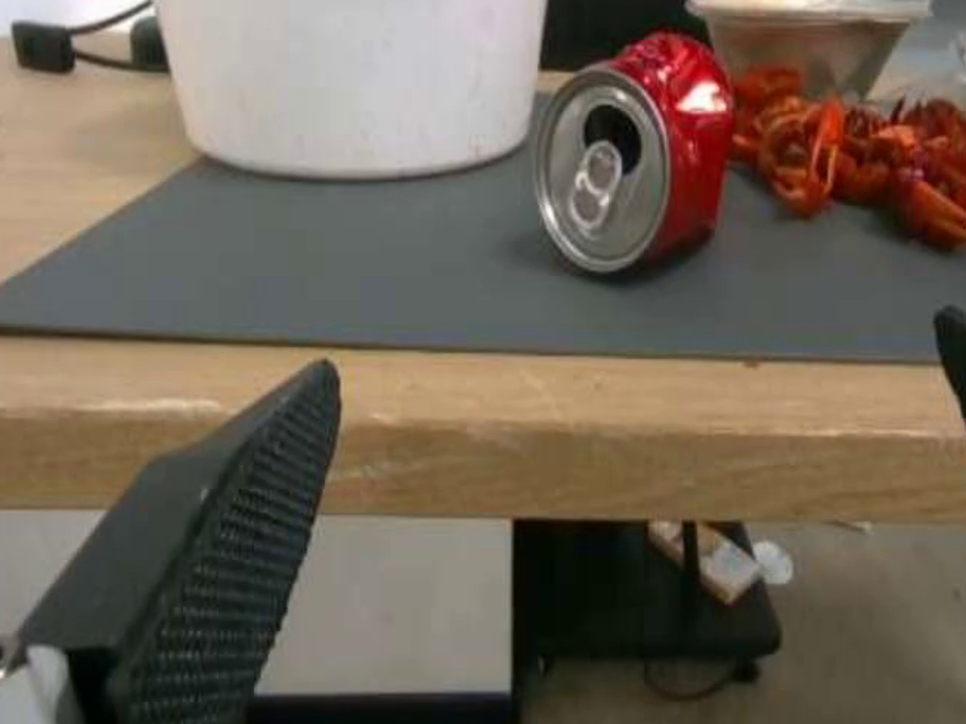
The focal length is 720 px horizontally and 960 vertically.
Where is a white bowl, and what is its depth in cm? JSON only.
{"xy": [344, 42], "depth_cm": 31.2}
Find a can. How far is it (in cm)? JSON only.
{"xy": [629, 145], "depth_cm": 24.7}
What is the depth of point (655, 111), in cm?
23.6
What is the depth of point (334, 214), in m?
0.300
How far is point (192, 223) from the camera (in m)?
0.280
